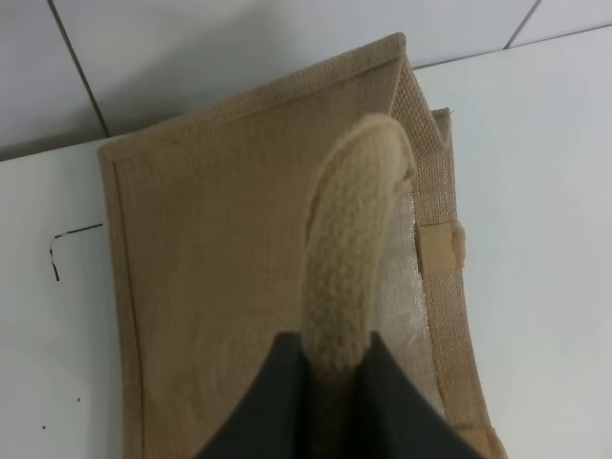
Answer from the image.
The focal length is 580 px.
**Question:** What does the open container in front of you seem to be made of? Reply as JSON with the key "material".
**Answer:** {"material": "cardboard or coarse woven fabric"}

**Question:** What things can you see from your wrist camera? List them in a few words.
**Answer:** blurry tan elongated object, brown open container, white surface, dark gripper tips

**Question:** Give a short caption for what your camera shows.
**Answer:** Blurry elongated object over an open container

**Question:** I'd like the distance from the camera to the point at <354, 249>. Round it.
**Answer:** About 4 inches.

